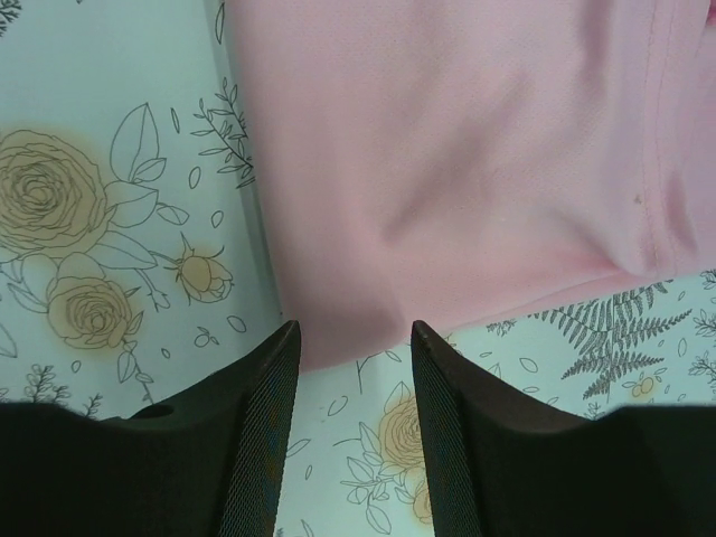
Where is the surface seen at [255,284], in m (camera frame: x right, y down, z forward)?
(-0.038, 0.004, 0.162)

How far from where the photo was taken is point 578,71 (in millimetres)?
156

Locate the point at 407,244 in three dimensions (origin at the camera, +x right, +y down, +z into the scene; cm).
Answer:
(1.8, -1.1, 16.5)

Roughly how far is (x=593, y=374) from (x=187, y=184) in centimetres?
20.2

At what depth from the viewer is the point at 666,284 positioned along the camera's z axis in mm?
212

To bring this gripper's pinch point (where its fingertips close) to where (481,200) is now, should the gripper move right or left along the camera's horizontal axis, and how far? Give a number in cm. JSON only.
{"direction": "right", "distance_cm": 4.7}

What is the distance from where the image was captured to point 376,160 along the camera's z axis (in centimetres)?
15.5

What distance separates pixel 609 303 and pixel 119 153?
21.2 centimetres

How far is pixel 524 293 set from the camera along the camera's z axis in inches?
7.15

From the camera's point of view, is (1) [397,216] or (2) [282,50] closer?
(2) [282,50]

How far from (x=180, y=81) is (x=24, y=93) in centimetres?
4.5

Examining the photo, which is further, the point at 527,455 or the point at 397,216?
the point at 397,216

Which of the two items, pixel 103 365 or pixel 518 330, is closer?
pixel 103 365

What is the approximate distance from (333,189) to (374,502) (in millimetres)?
143

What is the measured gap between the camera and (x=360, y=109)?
0.149 m

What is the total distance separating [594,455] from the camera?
0.129 feet

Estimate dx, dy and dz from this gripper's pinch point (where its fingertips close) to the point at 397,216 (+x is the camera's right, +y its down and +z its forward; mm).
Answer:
(16, -40, 12)

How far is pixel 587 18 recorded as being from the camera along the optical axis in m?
0.154

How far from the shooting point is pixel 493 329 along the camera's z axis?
19.3 cm

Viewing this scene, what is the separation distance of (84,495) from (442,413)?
0.221 feet

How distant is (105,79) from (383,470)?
184 mm

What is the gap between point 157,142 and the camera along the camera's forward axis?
14.2cm

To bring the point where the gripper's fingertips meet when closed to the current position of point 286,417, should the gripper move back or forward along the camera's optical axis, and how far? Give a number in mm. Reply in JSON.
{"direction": "back", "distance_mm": 29}

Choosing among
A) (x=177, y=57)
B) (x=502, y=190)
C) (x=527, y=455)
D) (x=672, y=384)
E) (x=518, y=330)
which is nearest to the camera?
(x=527, y=455)

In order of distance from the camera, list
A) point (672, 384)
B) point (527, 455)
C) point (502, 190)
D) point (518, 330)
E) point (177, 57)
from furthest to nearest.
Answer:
point (672, 384) > point (518, 330) > point (502, 190) > point (177, 57) > point (527, 455)

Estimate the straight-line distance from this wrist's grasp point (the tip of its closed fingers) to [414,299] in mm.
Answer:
34

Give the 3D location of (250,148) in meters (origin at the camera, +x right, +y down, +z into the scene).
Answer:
(-0.037, -0.043, 0.149)
